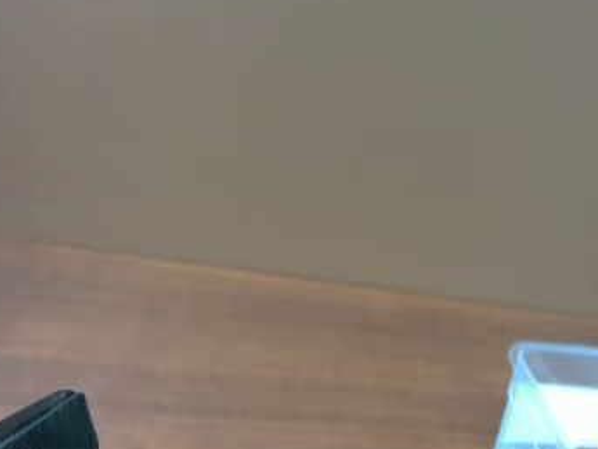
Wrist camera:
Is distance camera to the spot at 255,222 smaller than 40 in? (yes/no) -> yes
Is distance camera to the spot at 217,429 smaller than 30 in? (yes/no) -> yes
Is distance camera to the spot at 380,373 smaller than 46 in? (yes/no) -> yes
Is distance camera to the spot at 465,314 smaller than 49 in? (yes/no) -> yes
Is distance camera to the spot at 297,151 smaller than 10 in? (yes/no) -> no
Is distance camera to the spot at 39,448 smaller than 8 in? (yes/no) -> yes
